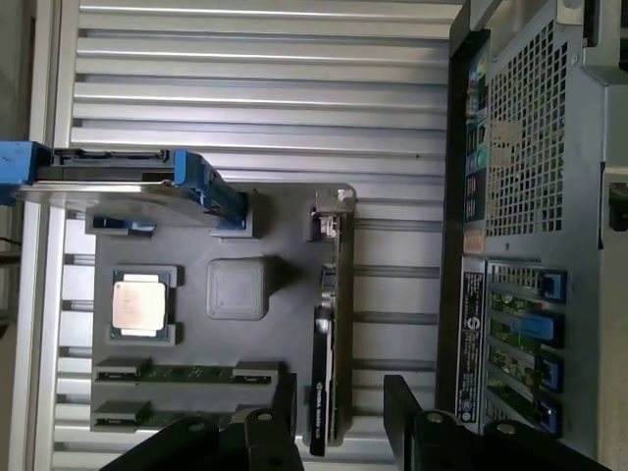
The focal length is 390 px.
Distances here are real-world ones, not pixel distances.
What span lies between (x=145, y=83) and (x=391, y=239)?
0.255 m

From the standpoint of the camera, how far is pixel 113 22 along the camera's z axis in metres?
0.340

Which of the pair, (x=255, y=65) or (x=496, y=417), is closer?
(x=496, y=417)

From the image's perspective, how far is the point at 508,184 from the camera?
0.783ft

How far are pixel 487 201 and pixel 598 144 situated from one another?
0.111m

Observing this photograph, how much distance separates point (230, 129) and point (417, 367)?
0.855 feet

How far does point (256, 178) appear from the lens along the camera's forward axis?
1.097ft

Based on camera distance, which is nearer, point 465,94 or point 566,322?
point 566,322

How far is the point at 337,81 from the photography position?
13.23 inches

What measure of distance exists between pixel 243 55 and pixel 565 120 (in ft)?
0.856

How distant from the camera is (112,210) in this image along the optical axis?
24.6 cm

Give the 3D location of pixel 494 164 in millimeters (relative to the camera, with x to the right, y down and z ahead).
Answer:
(123, -52, 261)

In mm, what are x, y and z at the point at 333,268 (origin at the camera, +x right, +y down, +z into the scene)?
(14, 19, 267)

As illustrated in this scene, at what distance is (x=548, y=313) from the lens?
0.187 metres

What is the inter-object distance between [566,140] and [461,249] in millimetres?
138

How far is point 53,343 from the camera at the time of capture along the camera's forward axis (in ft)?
1.084

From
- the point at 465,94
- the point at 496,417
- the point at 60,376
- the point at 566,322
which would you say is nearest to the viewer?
the point at 566,322

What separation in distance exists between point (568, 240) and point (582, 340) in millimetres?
44

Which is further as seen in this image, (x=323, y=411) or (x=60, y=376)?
(x=60, y=376)

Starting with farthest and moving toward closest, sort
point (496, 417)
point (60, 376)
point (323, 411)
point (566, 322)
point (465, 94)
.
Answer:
point (60, 376) → point (465, 94) → point (496, 417) → point (323, 411) → point (566, 322)

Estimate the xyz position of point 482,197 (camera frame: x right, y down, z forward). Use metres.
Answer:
(0.122, -0.031, 0.278)

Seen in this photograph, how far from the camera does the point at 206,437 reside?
0.089 meters

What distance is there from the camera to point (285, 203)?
327 mm
